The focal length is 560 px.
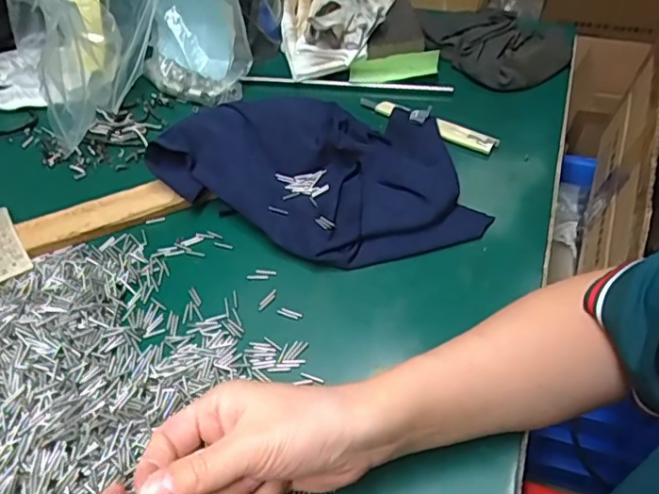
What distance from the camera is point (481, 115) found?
0.547 m

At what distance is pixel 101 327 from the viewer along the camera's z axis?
42.7 centimetres

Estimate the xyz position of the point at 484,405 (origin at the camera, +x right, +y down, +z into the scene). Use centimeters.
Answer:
(9.0, 9.3, 32.8)

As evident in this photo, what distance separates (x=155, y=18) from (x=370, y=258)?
38.7 cm

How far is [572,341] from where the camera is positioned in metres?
0.335

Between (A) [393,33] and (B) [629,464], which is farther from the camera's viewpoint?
(A) [393,33]

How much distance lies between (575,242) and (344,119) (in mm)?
417

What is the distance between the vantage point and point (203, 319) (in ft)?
1.420

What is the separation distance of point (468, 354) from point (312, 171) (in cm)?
24.3

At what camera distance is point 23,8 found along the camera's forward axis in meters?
0.559

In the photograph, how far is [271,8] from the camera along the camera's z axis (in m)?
0.639

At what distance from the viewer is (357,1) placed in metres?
0.619

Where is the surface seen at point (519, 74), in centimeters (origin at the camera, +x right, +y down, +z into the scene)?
(19.7, -17.8, 58.0)

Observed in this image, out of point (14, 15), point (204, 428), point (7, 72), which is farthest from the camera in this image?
point (7, 72)

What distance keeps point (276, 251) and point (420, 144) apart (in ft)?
0.574

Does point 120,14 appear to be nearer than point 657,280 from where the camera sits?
No

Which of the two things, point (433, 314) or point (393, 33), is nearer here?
point (433, 314)

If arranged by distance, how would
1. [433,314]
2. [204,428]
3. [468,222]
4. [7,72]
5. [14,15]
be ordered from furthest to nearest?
[7,72]
[14,15]
[468,222]
[433,314]
[204,428]

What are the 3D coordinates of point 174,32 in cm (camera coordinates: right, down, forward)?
(-16.9, -23.4, 60.2)

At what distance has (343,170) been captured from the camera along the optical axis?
0.498 metres

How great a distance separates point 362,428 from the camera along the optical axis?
288 millimetres

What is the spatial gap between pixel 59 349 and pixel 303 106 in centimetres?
30.7

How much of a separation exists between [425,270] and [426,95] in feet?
0.746
